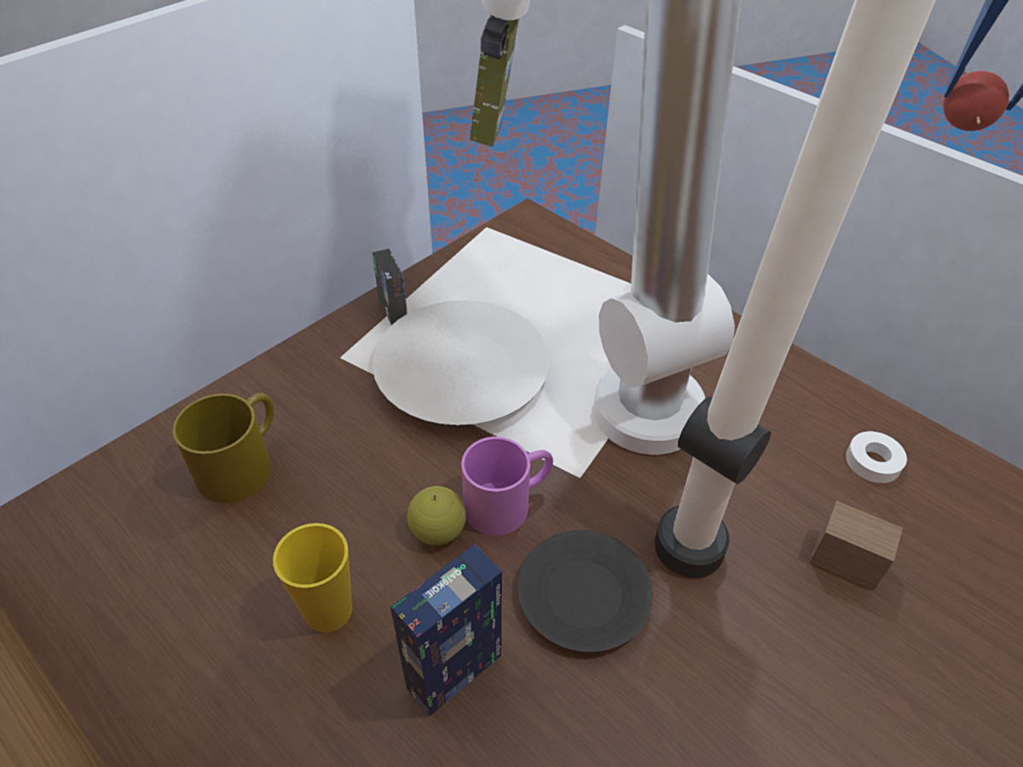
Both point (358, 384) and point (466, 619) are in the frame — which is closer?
point (466, 619)

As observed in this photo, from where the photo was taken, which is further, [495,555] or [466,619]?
[495,555]

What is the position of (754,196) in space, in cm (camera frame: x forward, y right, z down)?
(132.8, 40.3, -31.1)

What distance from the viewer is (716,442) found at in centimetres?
74.0

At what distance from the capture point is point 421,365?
1096 mm

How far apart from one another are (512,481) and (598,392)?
0.553 ft

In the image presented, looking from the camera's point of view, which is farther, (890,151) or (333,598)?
(890,151)

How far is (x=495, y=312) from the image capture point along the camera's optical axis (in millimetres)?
1150

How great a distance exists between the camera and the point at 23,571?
876 mm

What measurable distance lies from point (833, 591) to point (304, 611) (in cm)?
56.1

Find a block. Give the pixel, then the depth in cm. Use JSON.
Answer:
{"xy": [856, 545], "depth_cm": 84.2}

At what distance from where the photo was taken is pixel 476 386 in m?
1.069

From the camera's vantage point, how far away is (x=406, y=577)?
87.7cm

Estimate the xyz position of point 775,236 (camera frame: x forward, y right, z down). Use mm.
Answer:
(617, 204, -113)

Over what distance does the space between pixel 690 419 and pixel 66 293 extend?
0.926m

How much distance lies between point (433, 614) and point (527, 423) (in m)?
0.400

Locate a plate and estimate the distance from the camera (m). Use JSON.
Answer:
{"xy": [585, 591], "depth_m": 0.864}

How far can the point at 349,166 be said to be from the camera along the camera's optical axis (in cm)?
142.8

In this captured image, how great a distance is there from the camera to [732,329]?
90.8 cm
